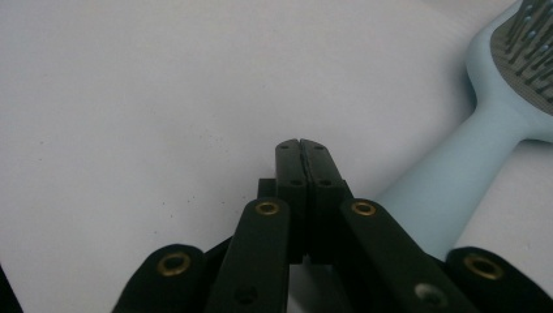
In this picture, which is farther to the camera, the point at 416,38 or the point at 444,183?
the point at 416,38

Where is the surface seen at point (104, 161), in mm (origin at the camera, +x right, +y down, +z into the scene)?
(-69, 2, 114)

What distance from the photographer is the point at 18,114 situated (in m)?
0.121

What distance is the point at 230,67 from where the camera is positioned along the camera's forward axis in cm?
14.2

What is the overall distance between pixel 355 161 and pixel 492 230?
6.0cm

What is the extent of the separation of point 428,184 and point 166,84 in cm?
11.9

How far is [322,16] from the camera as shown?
0.166m

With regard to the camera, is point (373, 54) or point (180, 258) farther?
point (373, 54)

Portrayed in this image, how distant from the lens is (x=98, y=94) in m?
0.129

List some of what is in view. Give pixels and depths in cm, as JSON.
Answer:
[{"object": "hairbrush handle", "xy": [449, 189], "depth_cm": 9.7}]

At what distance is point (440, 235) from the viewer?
0.089m

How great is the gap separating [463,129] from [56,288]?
0.551ft

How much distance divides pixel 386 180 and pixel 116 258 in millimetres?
107

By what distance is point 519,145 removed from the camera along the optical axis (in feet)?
0.436

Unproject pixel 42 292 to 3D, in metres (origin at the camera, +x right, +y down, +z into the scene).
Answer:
(-0.076, 0.044, 0.091)

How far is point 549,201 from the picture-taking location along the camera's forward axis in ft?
0.394

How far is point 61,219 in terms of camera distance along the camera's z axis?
4.02 inches

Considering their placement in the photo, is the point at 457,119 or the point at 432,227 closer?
the point at 432,227
